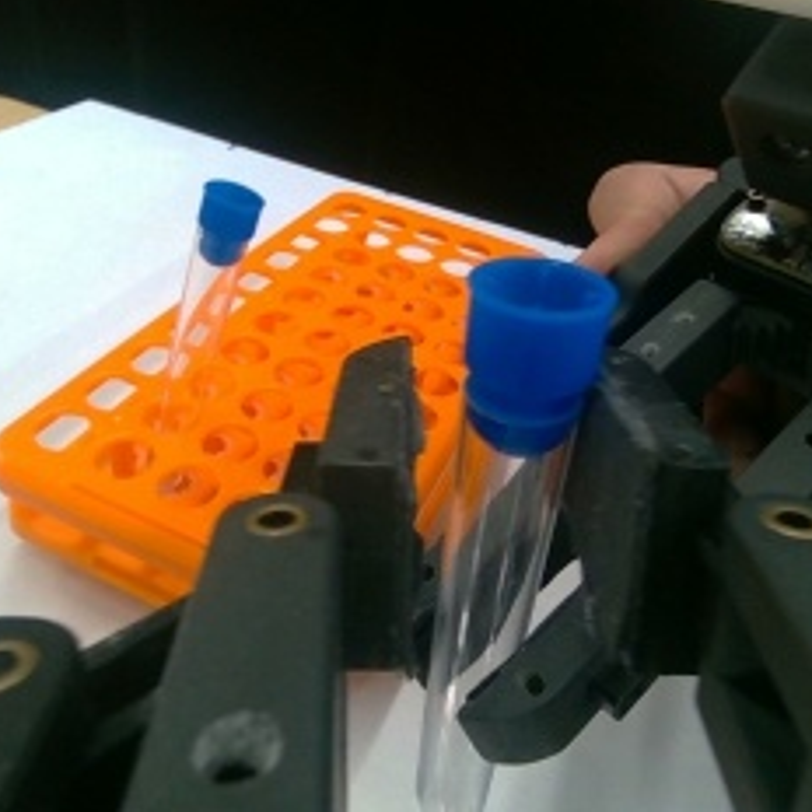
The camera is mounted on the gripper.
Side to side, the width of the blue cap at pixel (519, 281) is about 0.6 in.
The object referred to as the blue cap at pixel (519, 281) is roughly 0.9 in long.
